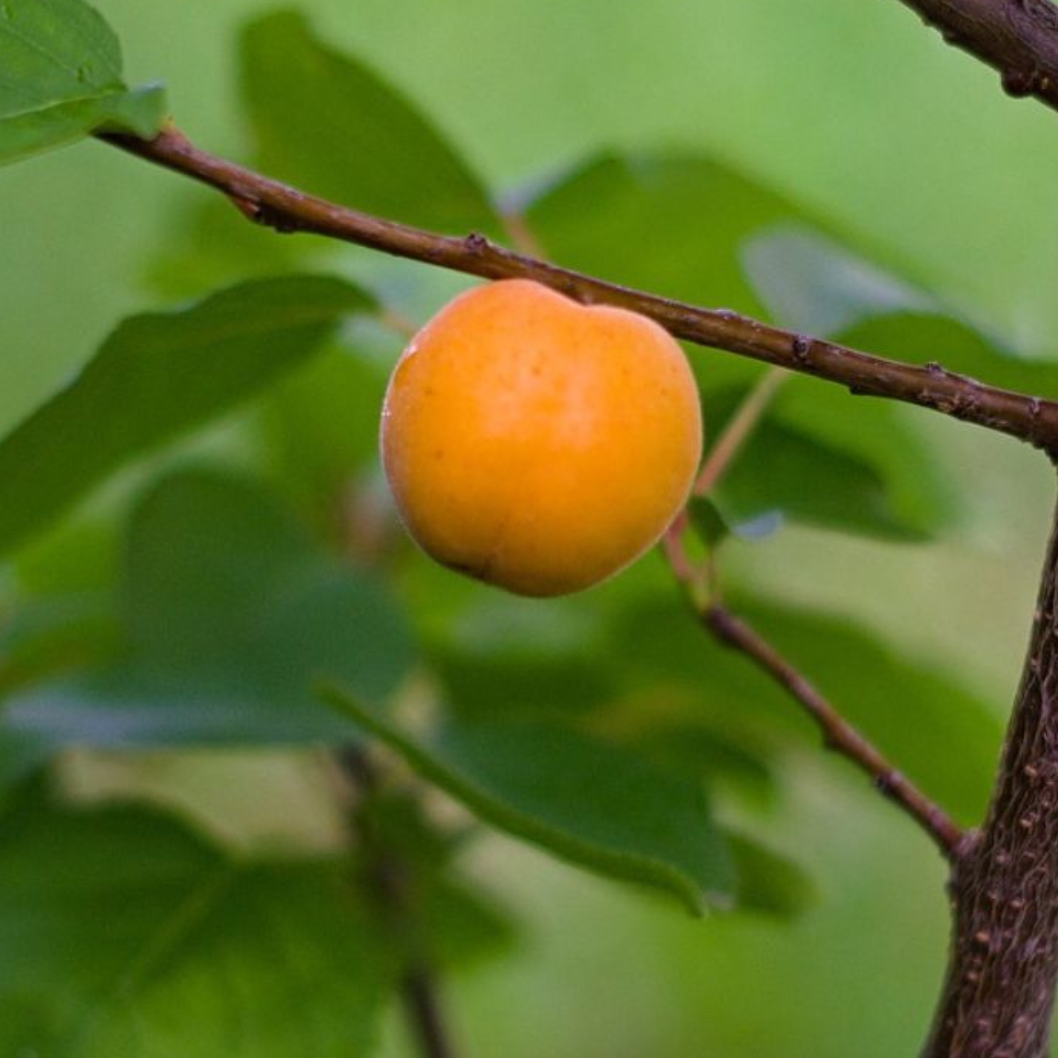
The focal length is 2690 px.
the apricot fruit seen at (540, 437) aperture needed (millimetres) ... 42
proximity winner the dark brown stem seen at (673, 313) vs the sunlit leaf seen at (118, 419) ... dark brown stem
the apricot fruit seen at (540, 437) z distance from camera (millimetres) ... 352
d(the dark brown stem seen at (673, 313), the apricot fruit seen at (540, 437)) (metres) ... 0.024
